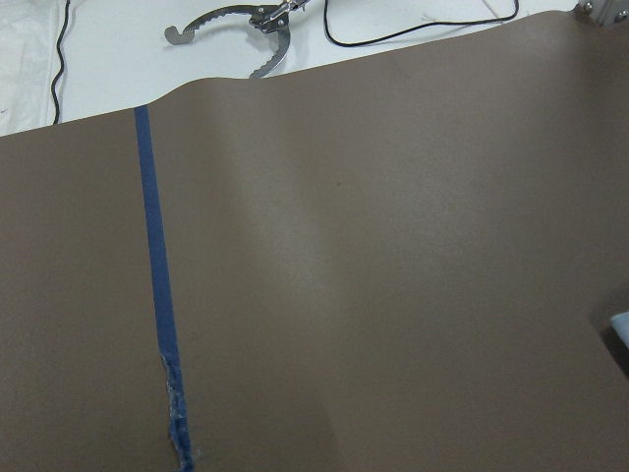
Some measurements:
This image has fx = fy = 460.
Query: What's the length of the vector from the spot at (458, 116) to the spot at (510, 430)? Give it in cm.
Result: 21.0 centimetres
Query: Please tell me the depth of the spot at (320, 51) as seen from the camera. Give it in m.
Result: 0.543 metres
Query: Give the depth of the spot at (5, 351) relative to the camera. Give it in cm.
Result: 24.8 centimetres
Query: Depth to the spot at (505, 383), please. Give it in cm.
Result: 23.0 centimetres
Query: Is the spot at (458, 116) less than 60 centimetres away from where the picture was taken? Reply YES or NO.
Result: YES
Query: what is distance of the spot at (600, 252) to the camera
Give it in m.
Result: 0.266 metres
